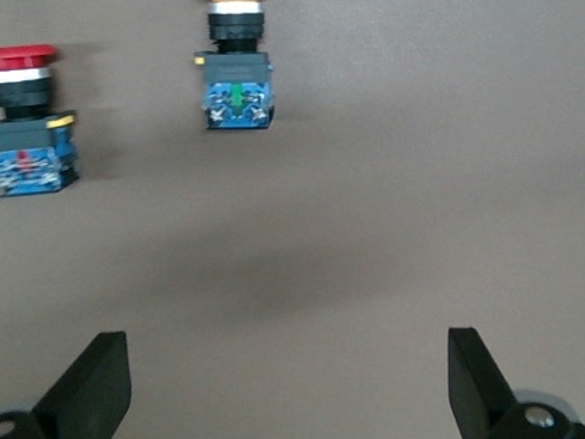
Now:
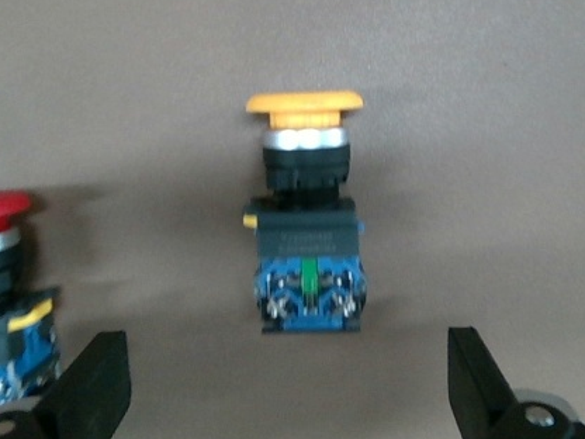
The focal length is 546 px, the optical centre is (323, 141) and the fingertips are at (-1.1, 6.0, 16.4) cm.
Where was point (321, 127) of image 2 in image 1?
[243, 0]
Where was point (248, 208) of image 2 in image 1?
[198, 52]
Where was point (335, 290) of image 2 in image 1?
[252, 104]
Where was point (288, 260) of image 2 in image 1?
[223, 85]
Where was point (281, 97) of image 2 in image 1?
out of view
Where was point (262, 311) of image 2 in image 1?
[207, 117]
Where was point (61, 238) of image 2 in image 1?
[76, 78]
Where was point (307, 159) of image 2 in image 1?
[234, 20]
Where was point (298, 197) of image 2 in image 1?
[229, 45]
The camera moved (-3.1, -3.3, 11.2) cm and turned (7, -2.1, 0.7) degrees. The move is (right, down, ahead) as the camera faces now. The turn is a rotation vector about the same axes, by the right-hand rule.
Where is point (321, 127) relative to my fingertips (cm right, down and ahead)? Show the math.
In image 1: (243, 0)
Lens distortion: small
Without the rotation = (243, 0) rotated by (-7, 2.1, -0.7) degrees = (264, 71)
Shift in x = 264 - 321 = -57 px
Pixels from centre = 264 - 323 = -59 px
Depth = (focal length × move right - pixels from centre × move ahead) / shift = (546 × (-3.1) - (-59) × 11.2) / (-57) = (-1692.6 - (-660.8)) / (-57) = -1031.8 / (-57) = 18.1 cm
Right of the camera = (x - centre x) × depth / focal length = (321 - 323) × 18.1 / 546 = -0.1 cm
Down from the camera = (y - centre y) × depth / focal length = (127 - 141) × 18.1 / 546 = -0.5 cm
From the fingertips = (right, down, depth) - fingertips = (-0.1, -0.5, 18.1) - (-1.1, 6.0, 16.4) = (1.0, -6.5, 1.7) cm
Would the fingertips close on that exact spot? no
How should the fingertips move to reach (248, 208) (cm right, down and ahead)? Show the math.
In image 1: (198, 52)
Lens distortion: small
Without the rotation = (198, 52) rotated by (-7, 2.1, -0.7) degrees = (220, 121)
Shift in y = 121 - 208 = -87 px
Pixels from centre = 121 - 141 = -20 px
Depth = (focal length × move down - pixels from centre × move ahead) / shift = (546 × (-3.3) - (-20) × 11.2) / (-87) = (-1801.8 - (-224)) / (-87) = -1577.8 / (-87) = 18.1 cm
Right of the camera = (x - centre x) × depth / focal length = (248 - 323) × 18.1 / 546 = -2.5 cm
Down from the camera = (y - centre y) × depth / focal length = (208 - 141) × 18.1 / 546 = 2.2 cm
From the fingertips = (right, down, depth) - fingertips = (-2.5, 2.2, 18.1) - (-1.1, 6.0, 16.4) = (-1.4, -3.8, 1.7) cm
Would the fingertips close on that exact spot? no
